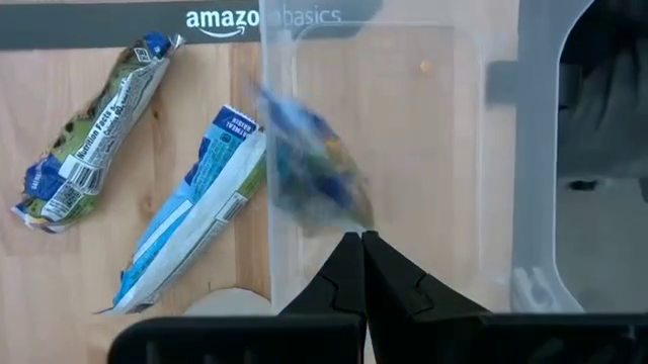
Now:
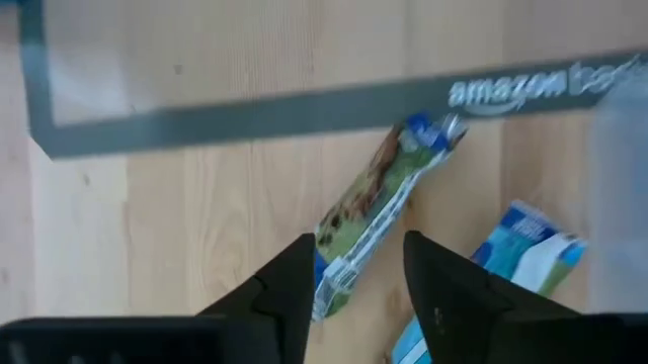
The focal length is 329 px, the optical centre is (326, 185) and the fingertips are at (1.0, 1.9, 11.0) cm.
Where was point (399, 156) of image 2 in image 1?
[130, 63]
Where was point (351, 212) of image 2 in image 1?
[82, 113]
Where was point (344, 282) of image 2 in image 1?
[83, 181]
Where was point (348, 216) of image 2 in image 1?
[80, 117]
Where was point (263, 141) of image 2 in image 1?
[7, 53]
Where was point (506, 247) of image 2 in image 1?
[222, 141]
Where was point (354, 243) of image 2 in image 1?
[84, 140]
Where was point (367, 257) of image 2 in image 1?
[100, 153]
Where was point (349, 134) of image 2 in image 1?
[94, 49]
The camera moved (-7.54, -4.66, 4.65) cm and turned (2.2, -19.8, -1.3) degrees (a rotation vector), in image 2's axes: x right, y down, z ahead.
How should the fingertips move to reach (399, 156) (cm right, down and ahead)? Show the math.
Match in image 1: (130, 63)
Lens distortion: small
With the camera's turn undone = (130, 63) rotated by (-2.2, 19.8, 1.3) degrees = (266, 89)
Shift in x = 266 - 399 = -133 px
Pixels from centre = 266 - 326 = -60 px
Depth = (focal length * move right - pixels from centre * move ahead) / shift = (329 * (-7.54) - (-60) * 4.65) / (-133) = (-2480.66 - (-279)) / (-133) = -2201.66 / (-133) = 16.6 cm
Right of the camera = (x - centre x) * depth / focal length = (399 - 326) * 16.6 / 329 = 3.7 cm
Down from the camera = (y - centre y) * depth / focal length = (156 - 185) * 16.6 / 329 = -1.5 cm
From the fingertips = (right, down, depth) - fingertips = (3.7, -1.5, 16.6) - (1.0, 1.9, 11.0) = (2.7, -3.4, 5.6) cm
Is that point where the fingertips would close? no
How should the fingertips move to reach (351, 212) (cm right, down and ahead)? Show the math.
Match in image 1: (82, 113)
Lens distortion: small
With the camera's turn undone = (82, 113) rotated by (-2.2, 19.8, 1.3) degrees = (229, 133)
Shift in x = 229 - 351 = -122 px
Pixels from centre = 229 - 326 = -97 px
Depth = (focal length * move right - pixels from centre * move ahead) / shift = (329 * (-7.54) - (-97) * 4.65) / (-122) = (-2480.66 - (-451.05)) / (-122) = -2029.61 / (-122) = 16.6 cm
Right of the camera = (x - centre x) * depth / focal length = (351 - 326) * 16.6 / 329 = 1.3 cm
Down from the camera = (y - centre y) * depth / focal length = (212 - 185) * 16.6 / 329 = 1.4 cm
From the fingertips = (right, down, depth) - fingertips = (1.3, 1.4, 16.6) - (1.0, 1.9, 11.0) = (0.3, -0.5, 5.6) cm
Is that point where the fingertips would close? no
